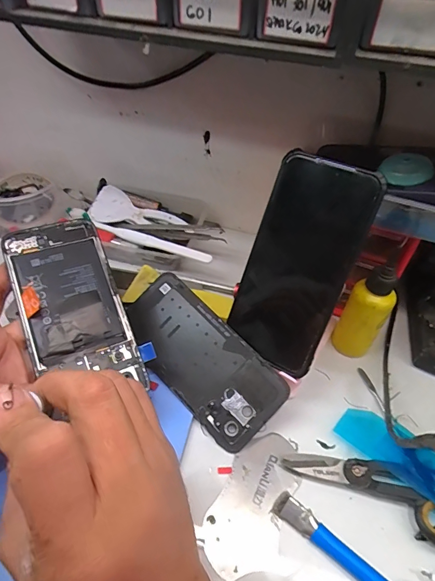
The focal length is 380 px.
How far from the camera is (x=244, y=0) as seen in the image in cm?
23.1

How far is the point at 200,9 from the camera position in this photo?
0.242 meters

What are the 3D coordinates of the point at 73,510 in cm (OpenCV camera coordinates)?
(-4.9, 7.6, 13.1)

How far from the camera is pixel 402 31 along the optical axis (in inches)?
8.68

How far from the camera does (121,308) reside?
30.8cm

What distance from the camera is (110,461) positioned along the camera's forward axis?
0.151 meters

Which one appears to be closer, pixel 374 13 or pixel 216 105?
pixel 374 13

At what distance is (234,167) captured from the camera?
42.6cm

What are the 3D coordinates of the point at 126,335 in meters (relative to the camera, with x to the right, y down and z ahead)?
(-0.070, 0.035, 0.296)

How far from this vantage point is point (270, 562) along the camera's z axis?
0.255m

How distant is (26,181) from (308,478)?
47.7 centimetres

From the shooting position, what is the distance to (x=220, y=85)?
1.274ft

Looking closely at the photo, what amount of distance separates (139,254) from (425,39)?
0.307m

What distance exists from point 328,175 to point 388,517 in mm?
251

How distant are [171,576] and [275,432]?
0.528ft

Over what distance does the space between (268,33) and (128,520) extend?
27.2 centimetres

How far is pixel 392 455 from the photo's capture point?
29.7 centimetres

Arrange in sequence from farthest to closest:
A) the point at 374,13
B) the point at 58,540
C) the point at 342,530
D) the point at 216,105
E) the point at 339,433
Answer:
the point at 216,105, the point at 339,433, the point at 342,530, the point at 374,13, the point at 58,540

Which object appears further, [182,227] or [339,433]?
[182,227]

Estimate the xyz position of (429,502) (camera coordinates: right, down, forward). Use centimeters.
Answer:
(15.0, 15.0, 27.0)

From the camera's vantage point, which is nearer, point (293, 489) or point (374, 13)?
point (374, 13)

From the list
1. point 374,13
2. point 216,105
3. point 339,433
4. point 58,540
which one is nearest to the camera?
point 58,540

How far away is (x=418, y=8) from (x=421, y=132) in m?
0.175
